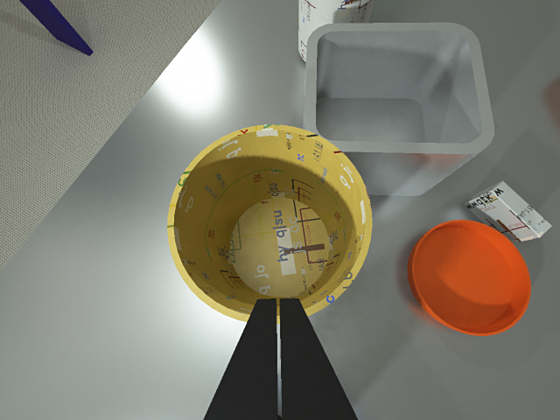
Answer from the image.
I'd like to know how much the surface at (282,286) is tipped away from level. 0°
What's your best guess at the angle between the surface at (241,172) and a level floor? 87°
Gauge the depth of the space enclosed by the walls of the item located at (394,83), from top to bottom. 8 cm
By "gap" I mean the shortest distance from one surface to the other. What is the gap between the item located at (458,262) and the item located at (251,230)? 7 cm
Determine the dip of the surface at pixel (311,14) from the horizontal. 90°
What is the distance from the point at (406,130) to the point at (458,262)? 14 cm
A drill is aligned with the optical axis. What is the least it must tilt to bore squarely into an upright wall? 74°
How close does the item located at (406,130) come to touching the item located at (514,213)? 3 cm
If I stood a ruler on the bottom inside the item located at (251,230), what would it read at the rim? 12 cm
